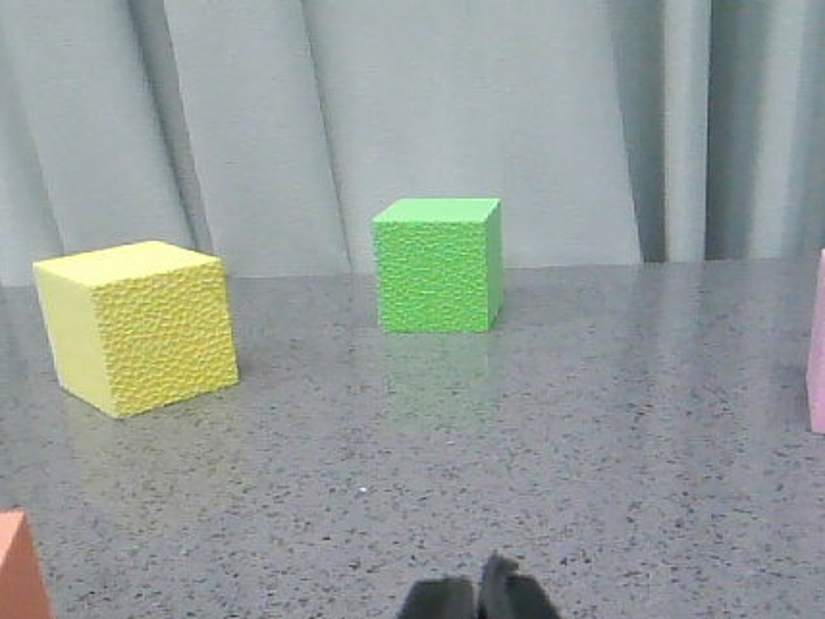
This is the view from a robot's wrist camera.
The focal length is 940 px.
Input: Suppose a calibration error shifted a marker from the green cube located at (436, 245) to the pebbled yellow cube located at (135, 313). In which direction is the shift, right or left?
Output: left
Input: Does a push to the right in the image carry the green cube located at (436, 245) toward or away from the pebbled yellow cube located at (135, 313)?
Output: away from
